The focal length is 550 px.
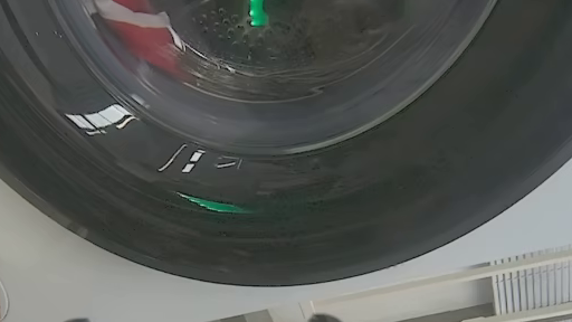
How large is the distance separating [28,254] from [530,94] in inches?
15.96

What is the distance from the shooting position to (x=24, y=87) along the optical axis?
1.163 ft

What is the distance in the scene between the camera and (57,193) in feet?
1.224

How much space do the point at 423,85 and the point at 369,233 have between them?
10.7cm

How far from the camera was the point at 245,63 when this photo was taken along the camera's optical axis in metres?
0.461

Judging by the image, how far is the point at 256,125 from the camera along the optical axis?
16.66 inches

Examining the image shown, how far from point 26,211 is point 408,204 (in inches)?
12.03

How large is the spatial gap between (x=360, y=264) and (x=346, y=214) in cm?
4.1

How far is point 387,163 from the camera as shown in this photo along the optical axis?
0.389 meters

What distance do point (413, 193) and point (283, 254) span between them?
0.099m

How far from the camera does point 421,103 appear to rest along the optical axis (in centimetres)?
39.0

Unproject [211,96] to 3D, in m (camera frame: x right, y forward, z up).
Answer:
(-0.060, 0.442, 0.051)

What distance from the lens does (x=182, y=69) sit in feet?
1.502

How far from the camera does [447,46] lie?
398 millimetres

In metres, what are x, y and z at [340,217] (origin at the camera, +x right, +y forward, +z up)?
(0.038, 0.394, -0.041)

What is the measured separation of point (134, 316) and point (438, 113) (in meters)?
0.315

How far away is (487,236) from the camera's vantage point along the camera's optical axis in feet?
1.472

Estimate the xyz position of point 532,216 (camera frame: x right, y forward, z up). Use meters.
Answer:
(0.185, 0.442, -0.044)
